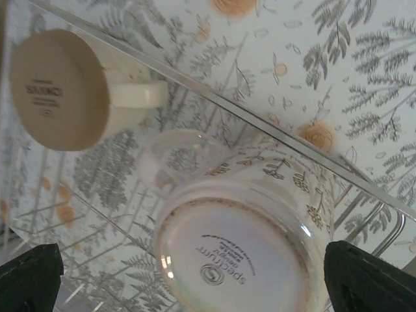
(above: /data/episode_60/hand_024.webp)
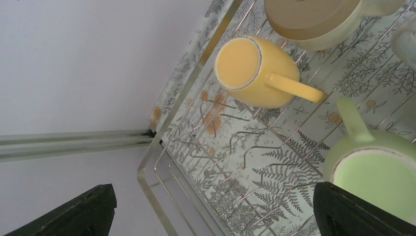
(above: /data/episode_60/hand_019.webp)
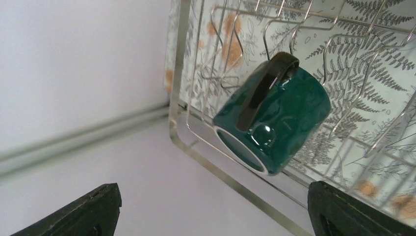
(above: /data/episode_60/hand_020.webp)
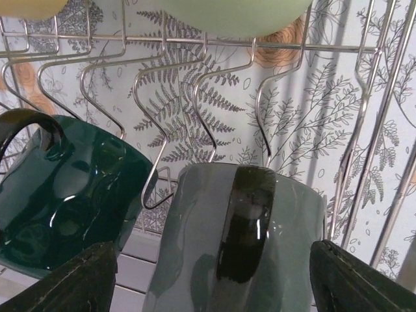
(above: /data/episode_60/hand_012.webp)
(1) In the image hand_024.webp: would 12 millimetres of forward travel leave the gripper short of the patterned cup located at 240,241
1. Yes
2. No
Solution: 1
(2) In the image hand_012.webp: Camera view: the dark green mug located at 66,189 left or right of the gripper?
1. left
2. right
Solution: 1
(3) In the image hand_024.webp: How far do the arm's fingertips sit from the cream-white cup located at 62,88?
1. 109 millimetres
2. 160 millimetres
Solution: 2
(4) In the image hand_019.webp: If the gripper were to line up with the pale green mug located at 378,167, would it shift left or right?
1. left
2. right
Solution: 2
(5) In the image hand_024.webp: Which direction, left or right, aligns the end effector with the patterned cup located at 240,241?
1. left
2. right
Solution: 2
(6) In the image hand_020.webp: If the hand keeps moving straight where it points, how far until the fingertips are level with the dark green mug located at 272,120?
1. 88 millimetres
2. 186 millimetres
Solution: 1
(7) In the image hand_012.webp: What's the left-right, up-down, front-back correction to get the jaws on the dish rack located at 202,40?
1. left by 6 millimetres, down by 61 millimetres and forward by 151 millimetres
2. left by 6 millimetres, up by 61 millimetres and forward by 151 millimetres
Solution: 2
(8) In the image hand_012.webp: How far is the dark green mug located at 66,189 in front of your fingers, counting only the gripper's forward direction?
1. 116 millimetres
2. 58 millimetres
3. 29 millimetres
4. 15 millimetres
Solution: 2
